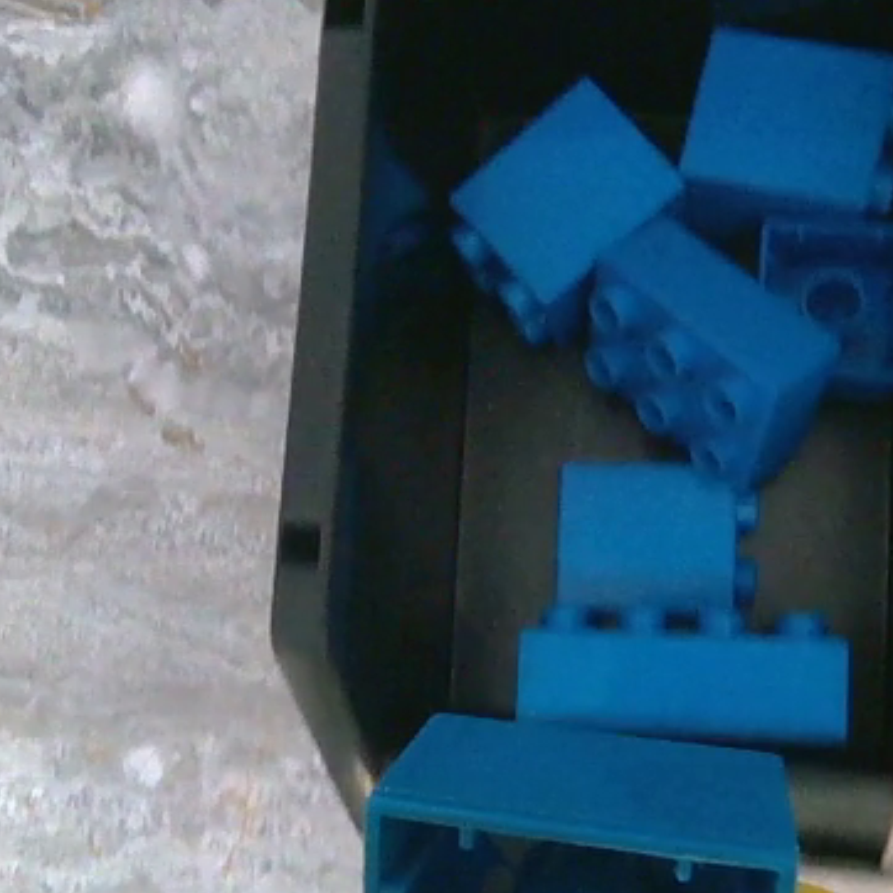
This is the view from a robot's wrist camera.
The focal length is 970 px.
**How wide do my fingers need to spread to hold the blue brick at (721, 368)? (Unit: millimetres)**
36 mm.

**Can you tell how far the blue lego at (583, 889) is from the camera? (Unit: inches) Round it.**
3 in.

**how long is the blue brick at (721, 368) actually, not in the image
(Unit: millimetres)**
53 mm.

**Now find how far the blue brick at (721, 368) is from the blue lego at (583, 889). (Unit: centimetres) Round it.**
13 cm.

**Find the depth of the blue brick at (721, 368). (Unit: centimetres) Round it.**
19 cm.

